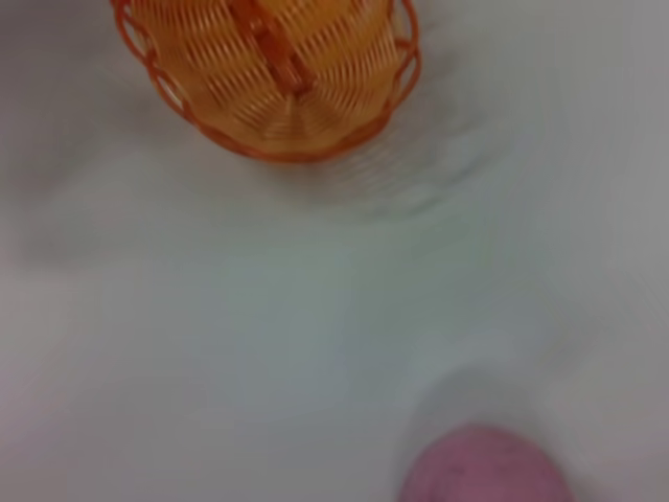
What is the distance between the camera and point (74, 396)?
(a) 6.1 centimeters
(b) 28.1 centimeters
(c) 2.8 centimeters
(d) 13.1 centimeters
b
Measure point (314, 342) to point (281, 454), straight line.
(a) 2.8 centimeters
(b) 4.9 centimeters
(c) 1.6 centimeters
b
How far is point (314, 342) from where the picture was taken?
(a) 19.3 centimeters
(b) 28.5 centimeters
b
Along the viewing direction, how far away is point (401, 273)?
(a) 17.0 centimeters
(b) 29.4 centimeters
b
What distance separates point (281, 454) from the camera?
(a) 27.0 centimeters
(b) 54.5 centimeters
a
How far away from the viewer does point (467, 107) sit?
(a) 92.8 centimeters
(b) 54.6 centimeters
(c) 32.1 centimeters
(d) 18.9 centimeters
c
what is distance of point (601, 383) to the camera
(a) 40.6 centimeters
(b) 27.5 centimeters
b
